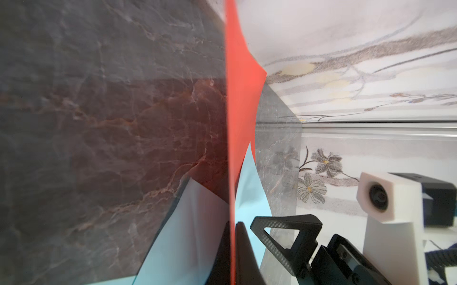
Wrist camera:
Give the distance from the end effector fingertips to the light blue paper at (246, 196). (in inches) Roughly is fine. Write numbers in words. five inches
